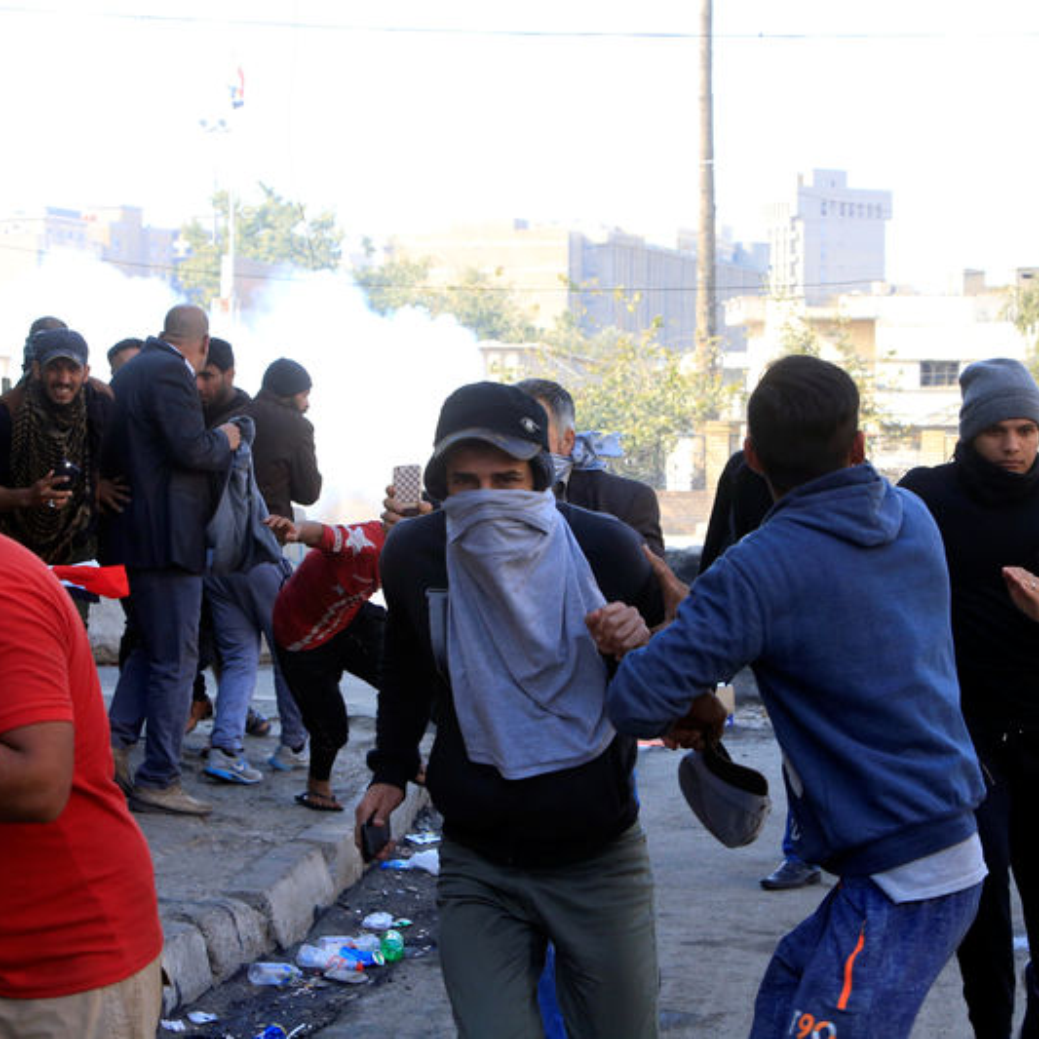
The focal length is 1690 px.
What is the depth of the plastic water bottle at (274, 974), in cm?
573.0
